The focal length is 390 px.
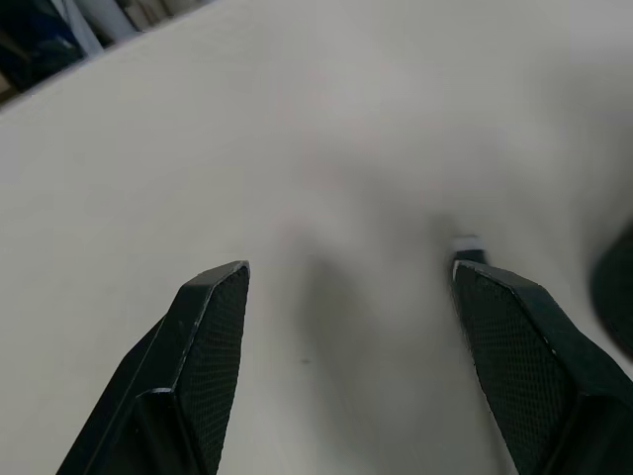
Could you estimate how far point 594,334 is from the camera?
128 mm

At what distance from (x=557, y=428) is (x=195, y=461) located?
59mm

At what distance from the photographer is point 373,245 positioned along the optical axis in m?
0.156

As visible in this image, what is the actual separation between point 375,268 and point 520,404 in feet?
0.275

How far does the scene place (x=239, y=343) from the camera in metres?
0.093

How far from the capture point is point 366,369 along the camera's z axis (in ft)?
0.422

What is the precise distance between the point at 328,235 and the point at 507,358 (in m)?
0.095

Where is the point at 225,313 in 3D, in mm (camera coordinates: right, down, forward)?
(-19, 16, 82)

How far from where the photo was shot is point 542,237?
0.146 metres

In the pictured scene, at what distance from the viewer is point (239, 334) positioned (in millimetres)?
93

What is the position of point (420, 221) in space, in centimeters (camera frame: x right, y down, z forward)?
(4.2, -0.7, 15.8)

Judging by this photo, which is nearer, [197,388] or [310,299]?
[197,388]

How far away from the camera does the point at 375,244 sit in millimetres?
156

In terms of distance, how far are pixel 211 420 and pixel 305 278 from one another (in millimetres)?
84

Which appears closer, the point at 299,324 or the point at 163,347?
the point at 163,347

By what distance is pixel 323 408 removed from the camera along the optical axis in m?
0.122

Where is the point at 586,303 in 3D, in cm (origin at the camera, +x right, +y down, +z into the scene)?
(9.3, 2.2, 13.4)

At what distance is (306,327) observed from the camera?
14.0cm

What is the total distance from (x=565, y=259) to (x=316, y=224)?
9.4 centimetres

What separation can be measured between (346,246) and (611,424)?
4.29 inches

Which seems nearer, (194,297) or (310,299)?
(194,297)
